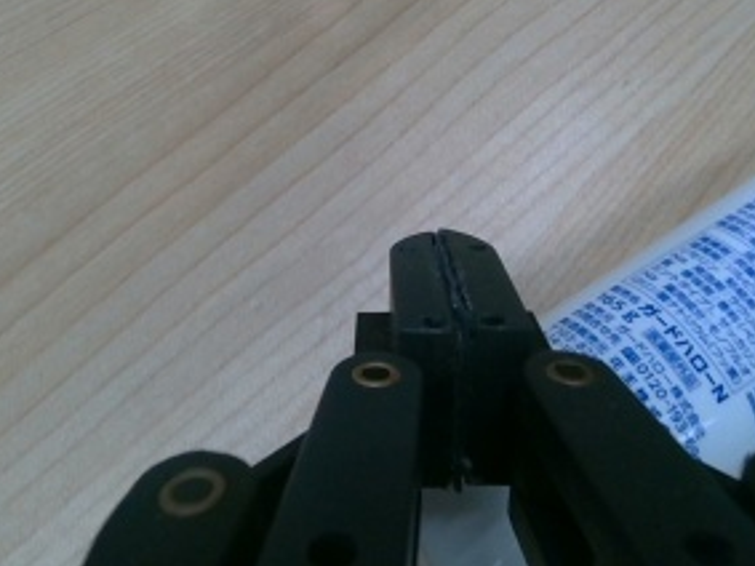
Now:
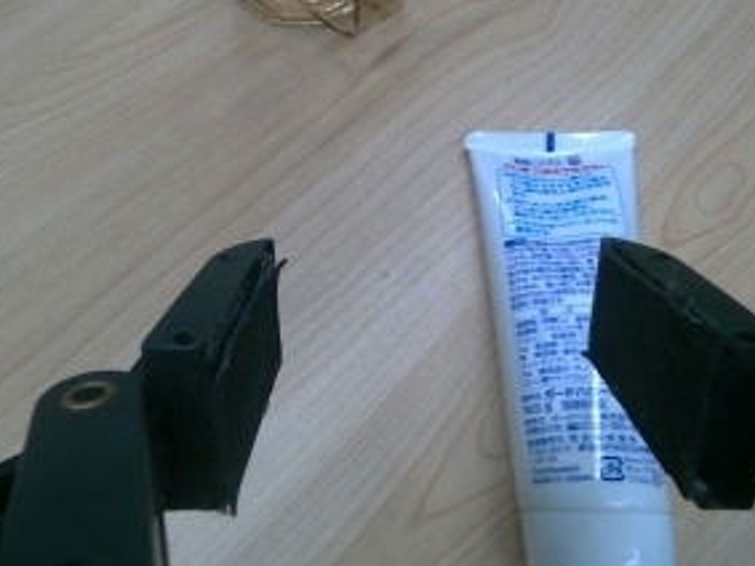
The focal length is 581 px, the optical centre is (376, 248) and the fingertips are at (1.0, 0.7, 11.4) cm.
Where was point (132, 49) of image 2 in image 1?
out of view
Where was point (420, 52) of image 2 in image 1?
out of view
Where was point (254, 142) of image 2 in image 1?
[239, 59]
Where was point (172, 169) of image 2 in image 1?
[121, 95]
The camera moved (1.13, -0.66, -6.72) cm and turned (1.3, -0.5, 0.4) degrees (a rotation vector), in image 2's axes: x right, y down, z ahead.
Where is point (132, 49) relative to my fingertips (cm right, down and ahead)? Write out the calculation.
Match in image 1: out of view, so can't triangulate
Depth by eye ≈ 25.0 cm
Right of the camera = (x - centre x) · depth / focal length = (132 - 376) · 25.0 / 581 = -10.5 cm
Down from the camera = (y - centre y) · depth / focal length = (49 - 248) · 25.0 / 581 = -8.6 cm
Offset = (right, down, depth) - fingertips = (-10.5, -8.6, 25.0) - (1.0, 0.7, 11.4) = (-11.5, -9.3, 13.6) cm
Between the fingers? no
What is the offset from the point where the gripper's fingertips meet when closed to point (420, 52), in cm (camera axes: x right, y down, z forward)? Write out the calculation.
Match in image 1: out of view, so can't triangulate
Depth by eye ≈ 24.1 cm
Right of the camera = (x - centre x) · depth / focal length = (420 - 376) · 24.1 / 581 = 1.8 cm
Down from the camera = (y - centre y) · depth / focal length = (52 - 248) · 24.1 / 581 = -8.1 cm
Offset = (right, down, depth) - fingertips = (1.8, -8.1, 24.1) - (1.0, 0.7, 11.4) = (0.8, -8.8, 12.7) cm
Between the fingers? no
